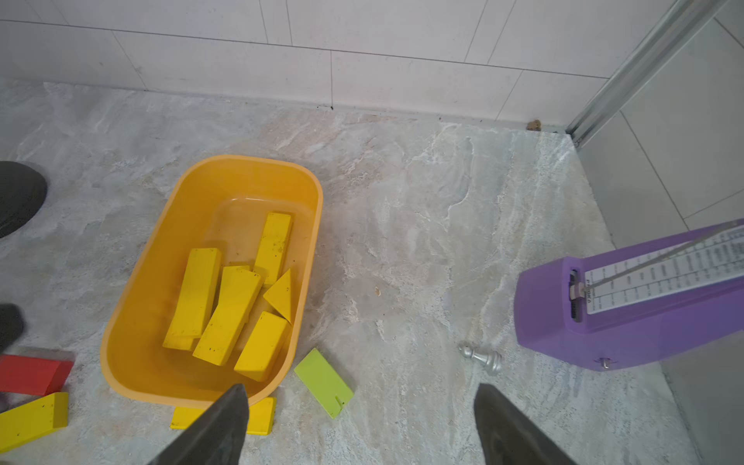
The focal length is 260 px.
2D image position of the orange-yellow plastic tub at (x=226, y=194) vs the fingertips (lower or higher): higher
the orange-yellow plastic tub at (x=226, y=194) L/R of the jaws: left
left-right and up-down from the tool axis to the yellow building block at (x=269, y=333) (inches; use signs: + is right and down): -3.8, 4.2
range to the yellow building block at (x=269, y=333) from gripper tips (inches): 7.8
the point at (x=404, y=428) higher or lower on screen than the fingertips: lower
